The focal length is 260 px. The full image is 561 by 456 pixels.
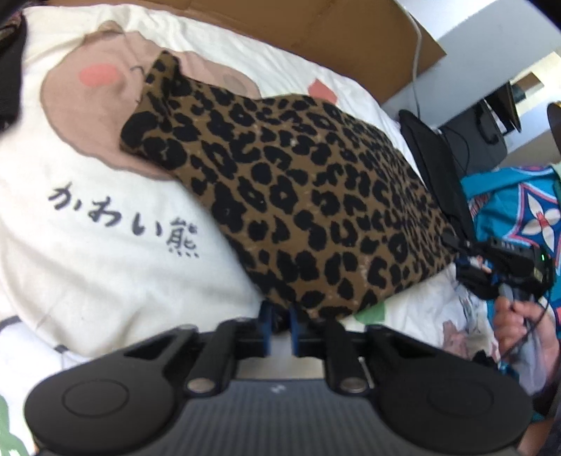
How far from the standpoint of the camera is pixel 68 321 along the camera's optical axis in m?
0.076

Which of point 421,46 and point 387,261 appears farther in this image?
point 421,46

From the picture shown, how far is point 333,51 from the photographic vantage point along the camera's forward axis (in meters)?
0.358

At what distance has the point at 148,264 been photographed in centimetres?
10.9

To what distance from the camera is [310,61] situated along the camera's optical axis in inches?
13.76

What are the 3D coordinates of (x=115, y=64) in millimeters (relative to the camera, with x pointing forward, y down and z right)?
(132, -139, -126)

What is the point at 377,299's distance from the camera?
0.182m

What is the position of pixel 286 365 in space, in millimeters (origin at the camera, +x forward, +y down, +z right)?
(131, 65, 4)

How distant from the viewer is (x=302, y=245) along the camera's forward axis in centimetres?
16.0

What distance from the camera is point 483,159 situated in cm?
65.2

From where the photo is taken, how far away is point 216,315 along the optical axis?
0.392ft

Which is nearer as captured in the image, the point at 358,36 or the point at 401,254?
the point at 401,254

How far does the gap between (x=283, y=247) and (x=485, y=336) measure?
465 millimetres

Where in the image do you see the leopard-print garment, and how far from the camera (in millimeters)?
[298, 196], 172 millimeters

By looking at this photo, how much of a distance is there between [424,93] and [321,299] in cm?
50.9

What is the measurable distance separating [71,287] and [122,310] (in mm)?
26

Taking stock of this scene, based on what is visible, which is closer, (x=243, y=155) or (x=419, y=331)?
(x=243, y=155)

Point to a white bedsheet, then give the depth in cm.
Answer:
(87, 253), 9.3 cm

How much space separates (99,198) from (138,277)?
46 millimetres
